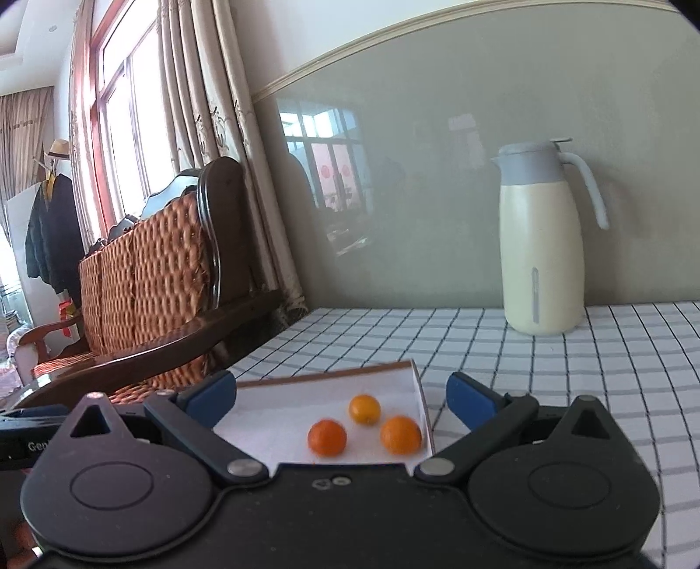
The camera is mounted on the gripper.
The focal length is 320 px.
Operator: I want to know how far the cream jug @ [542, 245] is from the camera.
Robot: Roughly 14.4 inches
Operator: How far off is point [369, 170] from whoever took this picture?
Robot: Roughly 24.0 inches
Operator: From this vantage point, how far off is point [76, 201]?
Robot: Roughly 57.7 inches
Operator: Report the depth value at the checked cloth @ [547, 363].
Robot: Roughly 13.6 inches
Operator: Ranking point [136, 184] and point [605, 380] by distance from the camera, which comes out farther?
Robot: Point [136, 184]
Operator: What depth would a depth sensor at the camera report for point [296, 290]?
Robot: Roughly 30.8 inches
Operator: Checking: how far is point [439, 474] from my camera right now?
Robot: Roughly 2.1 inches
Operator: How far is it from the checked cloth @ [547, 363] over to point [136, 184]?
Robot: Roughly 67.6 inches
